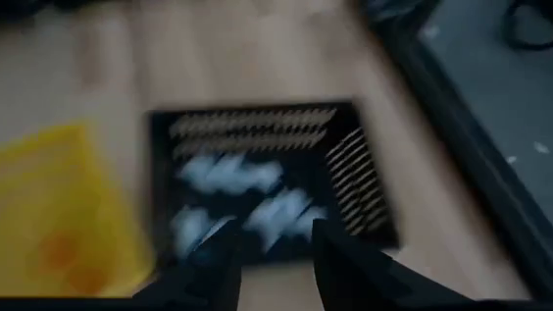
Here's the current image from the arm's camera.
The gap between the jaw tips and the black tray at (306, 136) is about sixteen centimetres.
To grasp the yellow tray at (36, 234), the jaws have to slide left.
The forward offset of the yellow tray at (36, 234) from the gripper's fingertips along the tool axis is ten centimetres.
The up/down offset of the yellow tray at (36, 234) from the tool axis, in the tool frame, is six centimetres down.
